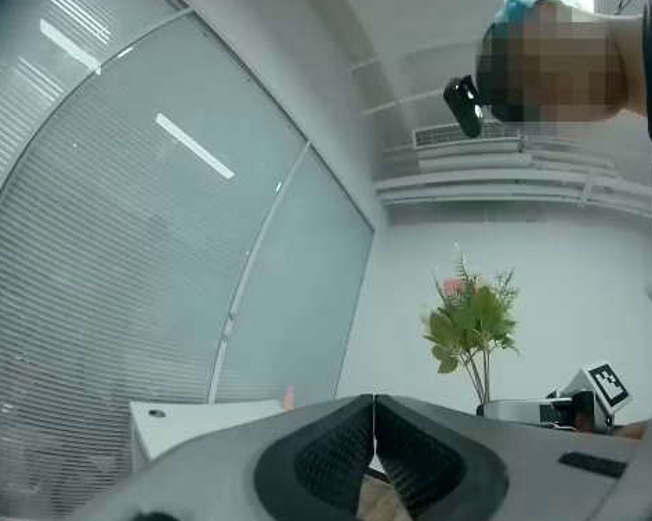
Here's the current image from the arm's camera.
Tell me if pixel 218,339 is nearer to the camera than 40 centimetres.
no

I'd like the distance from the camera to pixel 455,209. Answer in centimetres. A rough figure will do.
191

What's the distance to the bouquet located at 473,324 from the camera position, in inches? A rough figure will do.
8

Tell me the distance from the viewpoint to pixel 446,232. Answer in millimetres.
1822

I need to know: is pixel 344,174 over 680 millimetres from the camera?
yes

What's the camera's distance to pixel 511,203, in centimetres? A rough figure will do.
159

